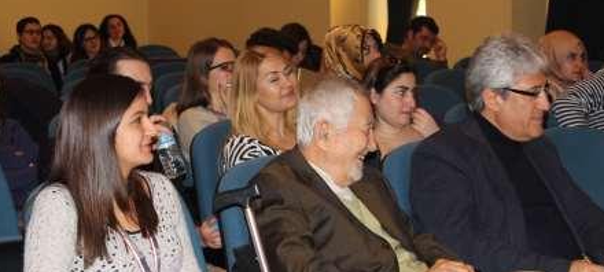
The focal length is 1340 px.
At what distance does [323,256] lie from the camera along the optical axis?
3380 mm

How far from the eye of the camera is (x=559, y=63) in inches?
281

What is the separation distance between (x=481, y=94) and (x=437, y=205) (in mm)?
409

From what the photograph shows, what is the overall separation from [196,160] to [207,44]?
97cm

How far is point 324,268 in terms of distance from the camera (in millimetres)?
3278

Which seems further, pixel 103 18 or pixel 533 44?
pixel 103 18

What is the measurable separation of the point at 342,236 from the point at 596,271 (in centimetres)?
79

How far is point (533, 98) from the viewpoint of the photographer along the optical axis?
396 cm

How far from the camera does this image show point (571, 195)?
412 cm

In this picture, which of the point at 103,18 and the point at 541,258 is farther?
the point at 103,18

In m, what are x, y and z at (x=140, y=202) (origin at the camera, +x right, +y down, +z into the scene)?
(-0.38, 0.16, 3.15)

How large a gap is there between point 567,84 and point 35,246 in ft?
15.0

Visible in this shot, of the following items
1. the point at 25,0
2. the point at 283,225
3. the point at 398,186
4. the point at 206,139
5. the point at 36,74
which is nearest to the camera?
the point at 283,225

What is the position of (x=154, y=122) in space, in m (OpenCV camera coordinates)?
(-0.37, -0.03, 3.40)

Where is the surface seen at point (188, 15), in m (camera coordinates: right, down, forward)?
(-1.17, -1.24, 13.85)

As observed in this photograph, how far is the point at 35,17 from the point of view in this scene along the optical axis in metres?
12.7

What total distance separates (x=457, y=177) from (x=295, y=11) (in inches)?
353

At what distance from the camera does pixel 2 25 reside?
12.6 meters

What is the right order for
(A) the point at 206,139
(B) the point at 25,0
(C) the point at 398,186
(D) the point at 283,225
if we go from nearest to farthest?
(D) the point at 283,225
(C) the point at 398,186
(A) the point at 206,139
(B) the point at 25,0

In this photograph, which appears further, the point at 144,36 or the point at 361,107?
the point at 144,36

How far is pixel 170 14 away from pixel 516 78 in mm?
10310

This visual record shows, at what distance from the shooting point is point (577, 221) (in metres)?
4.09

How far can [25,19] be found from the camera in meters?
11.3
